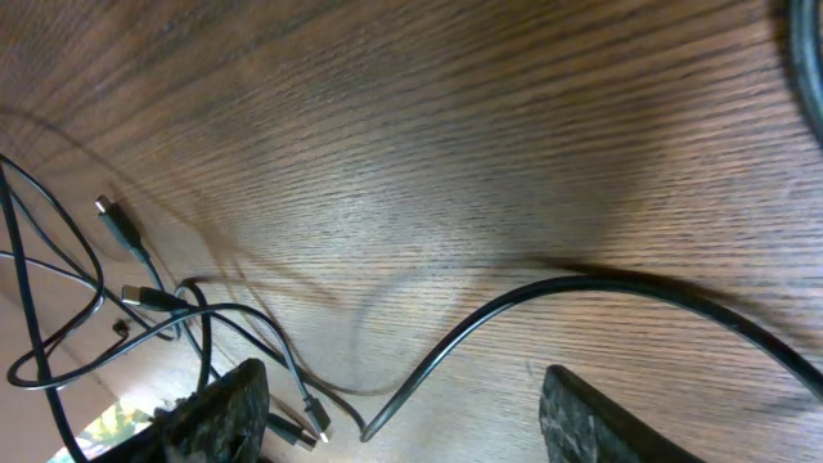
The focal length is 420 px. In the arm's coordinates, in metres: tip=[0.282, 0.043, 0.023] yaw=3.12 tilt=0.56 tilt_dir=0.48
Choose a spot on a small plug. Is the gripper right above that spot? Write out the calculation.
Small plug: pixel (149, 297)
Where the gripper would land: (466, 286)
Error right in the image: about -0.145 m
Error up in the image: about -0.061 m
Image right, in the arm's axes = (cos(yaw), sin(yaw)) = (cos(3.12), sin(3.12)) = (-1.000, 0.022)
Image up, in the arm's axes = (-sin(yaw), cos(yaw)) = (-0.022, -1.000)
Move = error right * image right + error up * image up = -0.145 * (-1.000, 0.022) + (-0.061) * (-0.022, -1.000) = (0.146, 0.058) m
Target = tip + move = (0.282, 0.043) + (0.146, 0.058) = (0.428, 0.101) m
Length of the move = sqrt(0.146^2 + 0.058^2) = 0.157 m
Lined up (within 0.02 m)? 0.157 >= 0.02, so no
